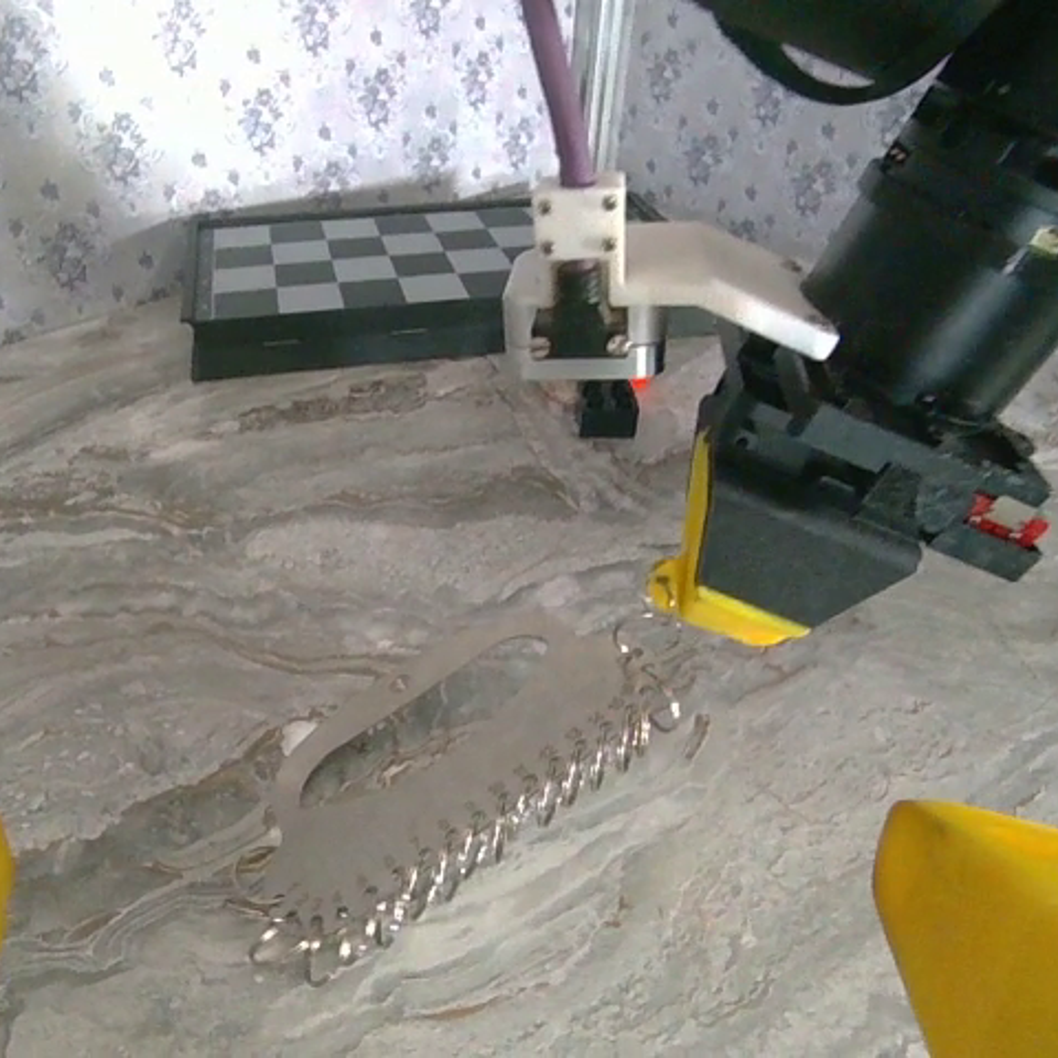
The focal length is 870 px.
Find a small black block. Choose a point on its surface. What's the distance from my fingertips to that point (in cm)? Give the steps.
Where the fingertips would meet: at (439, 856), depth ≈ 9.3 cm
Small black block: at (609, 408), depth ≈ 48.2 cm
Forward = object depth - fingertip depth = 48.2 - 9.3 = 38.9 cm
Right of the fingertips ≈ 10.0 cm
Down from the fingertips ≈ -10.3 cm
Total distance = sqrt(forward^2 + right^2 + down^2) = sqrt(38.9^2 + 10.0^2 + (-10.3)^2) = 41.5 cm
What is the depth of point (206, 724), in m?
0.33
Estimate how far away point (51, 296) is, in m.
0.63
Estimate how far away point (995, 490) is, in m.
0.19
